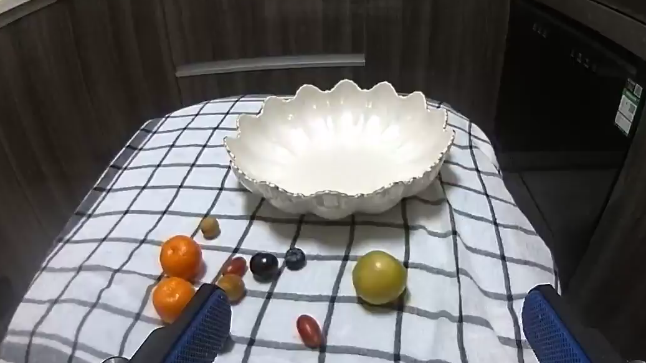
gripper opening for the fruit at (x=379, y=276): 5 centimetres.
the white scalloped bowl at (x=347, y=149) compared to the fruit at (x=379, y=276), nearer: The fruit.
